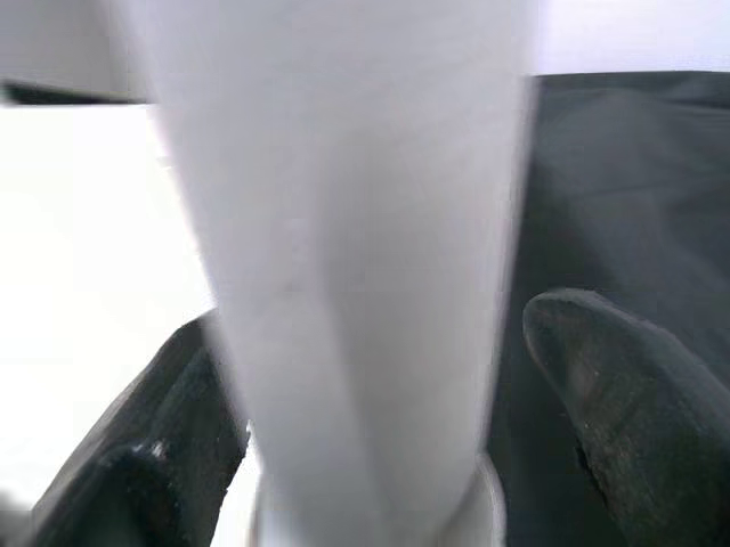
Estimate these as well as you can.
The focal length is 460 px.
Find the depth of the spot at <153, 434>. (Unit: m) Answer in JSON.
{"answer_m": 0.060}

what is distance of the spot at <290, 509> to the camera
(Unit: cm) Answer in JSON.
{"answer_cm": 7.3}

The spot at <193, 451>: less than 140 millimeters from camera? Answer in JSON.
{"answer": true}

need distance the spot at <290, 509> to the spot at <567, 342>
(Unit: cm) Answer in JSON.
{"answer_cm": 5.4}

